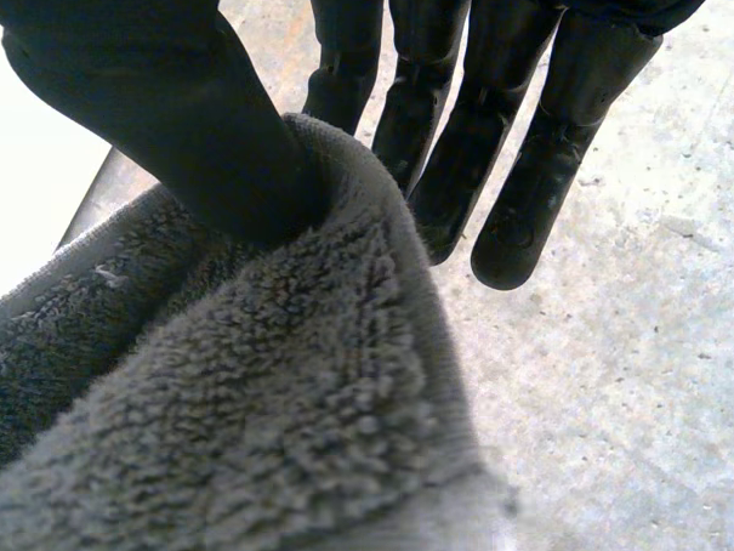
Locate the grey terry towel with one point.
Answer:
(251,425)

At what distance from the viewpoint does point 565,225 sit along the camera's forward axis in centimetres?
60.5

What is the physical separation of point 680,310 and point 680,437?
0.145 m

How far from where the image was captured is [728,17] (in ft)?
1.858

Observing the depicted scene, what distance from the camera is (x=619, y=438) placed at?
56.7 cm

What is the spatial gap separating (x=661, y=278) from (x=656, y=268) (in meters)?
0.012

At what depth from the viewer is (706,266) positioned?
0.551m

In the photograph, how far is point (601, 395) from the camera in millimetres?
577

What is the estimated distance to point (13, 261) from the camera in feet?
2.631

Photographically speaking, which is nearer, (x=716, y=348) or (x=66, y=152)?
(x=716, y=348)

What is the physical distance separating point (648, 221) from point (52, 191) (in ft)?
3.044

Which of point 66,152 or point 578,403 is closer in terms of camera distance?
point 578,403

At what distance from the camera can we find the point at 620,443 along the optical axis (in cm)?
56.6

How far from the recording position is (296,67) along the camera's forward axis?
0.762 meters

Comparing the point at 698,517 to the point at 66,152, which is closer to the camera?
the point at 698,517

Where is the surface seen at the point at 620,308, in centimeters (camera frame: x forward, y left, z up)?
(57.7, -30.4, -4.0)

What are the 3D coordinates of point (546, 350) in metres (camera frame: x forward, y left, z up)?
(0.600, -0.224, -0.093)

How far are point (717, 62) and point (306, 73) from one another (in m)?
0.548
